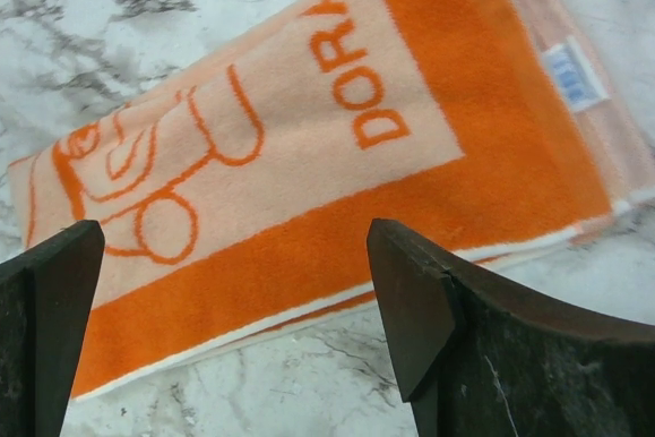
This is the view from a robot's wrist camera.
Bucketing x into two bins where bin 0 is the right half, which does the small white tag seen at (579, 85) fall in, column 0 or column 1?

column 0

If the photo were flipped vertically, which side would the small white tag seen at (579, 85) be on, right or left?

right

